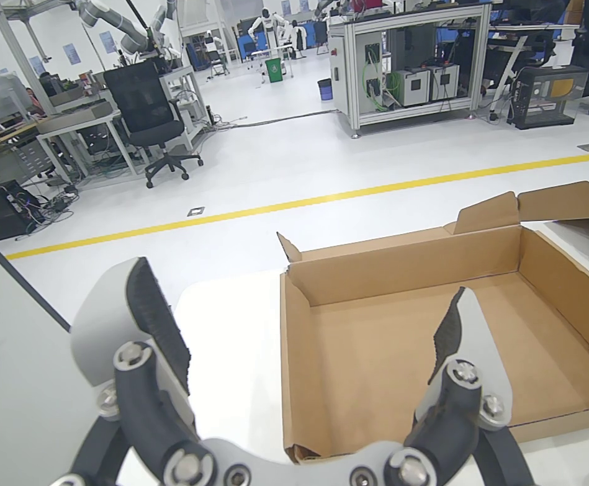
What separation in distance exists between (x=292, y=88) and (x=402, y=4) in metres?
2.493

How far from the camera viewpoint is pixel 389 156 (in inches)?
98.58

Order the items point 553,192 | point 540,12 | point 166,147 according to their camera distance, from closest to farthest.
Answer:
point 553,192
point 540,12
point 166,147

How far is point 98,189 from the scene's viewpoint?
318.4 centimetres

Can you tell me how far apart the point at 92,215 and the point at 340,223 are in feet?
7.542

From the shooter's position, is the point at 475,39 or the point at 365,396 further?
the point at 475,39

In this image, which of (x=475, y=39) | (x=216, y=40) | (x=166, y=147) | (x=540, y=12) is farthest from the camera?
(x=216, y=40)

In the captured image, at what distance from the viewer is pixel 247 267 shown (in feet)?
5.527

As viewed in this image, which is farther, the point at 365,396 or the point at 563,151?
the point at 563,151

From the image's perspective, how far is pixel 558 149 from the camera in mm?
2132

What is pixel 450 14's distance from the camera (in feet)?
8.053

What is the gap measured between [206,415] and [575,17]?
5038 millimetres

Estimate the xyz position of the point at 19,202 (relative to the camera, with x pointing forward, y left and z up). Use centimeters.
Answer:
(272.4, 257.3, 39.3)

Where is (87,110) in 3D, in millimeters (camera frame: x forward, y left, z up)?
(3099, 2125, 1357)

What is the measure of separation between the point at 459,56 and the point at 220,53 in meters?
4.968

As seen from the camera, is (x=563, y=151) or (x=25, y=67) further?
(x=25, y=67)

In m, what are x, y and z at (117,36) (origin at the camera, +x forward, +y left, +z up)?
(3.552, 2.063, 2.412)

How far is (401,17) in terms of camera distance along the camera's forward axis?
249.0 cm

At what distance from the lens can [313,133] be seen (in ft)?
10.835

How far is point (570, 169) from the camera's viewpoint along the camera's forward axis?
190.4cm

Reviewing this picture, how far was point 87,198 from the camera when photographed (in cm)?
306.3

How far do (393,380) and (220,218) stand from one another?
2030 mm

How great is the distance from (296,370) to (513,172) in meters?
2.354
